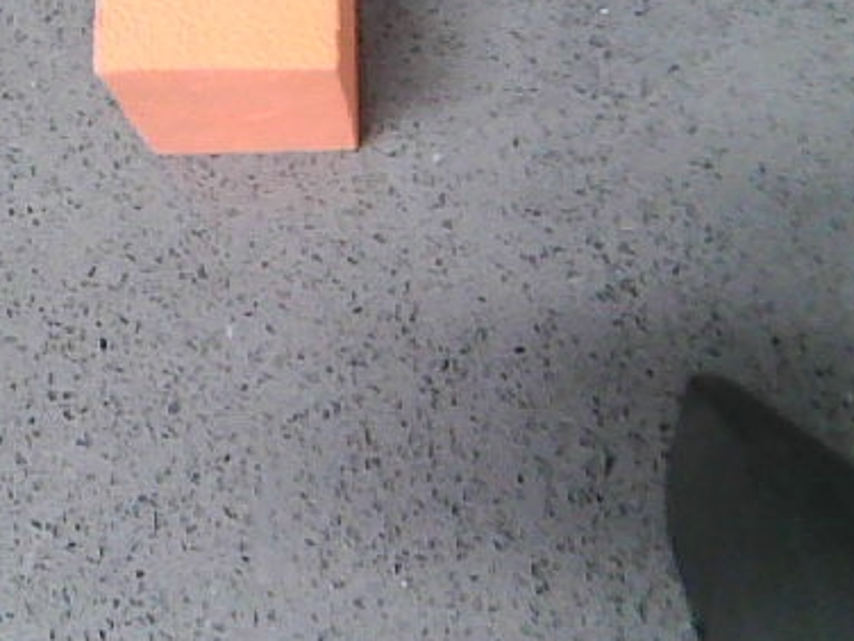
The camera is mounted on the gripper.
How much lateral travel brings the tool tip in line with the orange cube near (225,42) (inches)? Best guess: 0.8 inches to the left.
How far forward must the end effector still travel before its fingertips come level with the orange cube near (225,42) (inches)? Around 6.5 inches forward.
